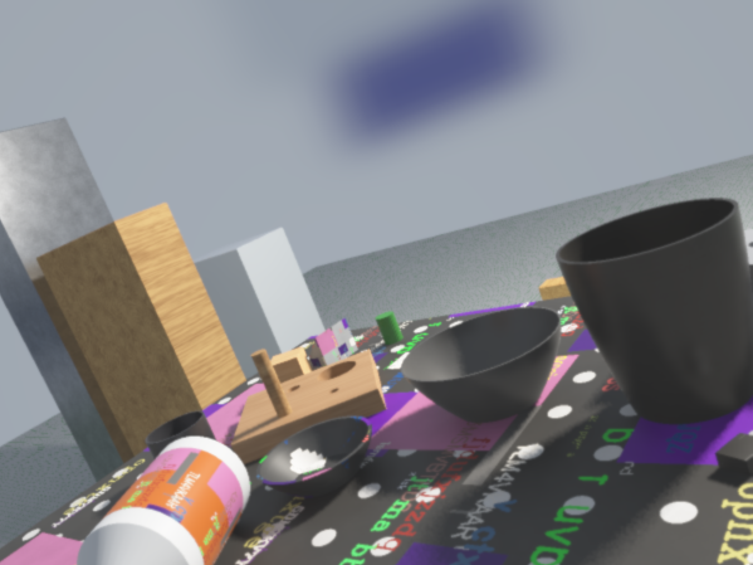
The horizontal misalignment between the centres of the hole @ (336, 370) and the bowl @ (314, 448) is 0.170 metres.
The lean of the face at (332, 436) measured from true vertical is 38°.
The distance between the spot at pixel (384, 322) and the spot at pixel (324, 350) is 0.071 metres.
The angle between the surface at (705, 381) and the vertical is 12°.
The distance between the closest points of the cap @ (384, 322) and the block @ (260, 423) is 0.060 metres.
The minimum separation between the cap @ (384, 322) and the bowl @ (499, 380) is 0.186 metres.
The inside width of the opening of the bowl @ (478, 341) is 0.117 metres.
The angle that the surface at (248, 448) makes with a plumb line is 0°.
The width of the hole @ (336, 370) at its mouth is 0.041 metres.
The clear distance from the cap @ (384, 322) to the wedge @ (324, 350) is 0.036 metres.
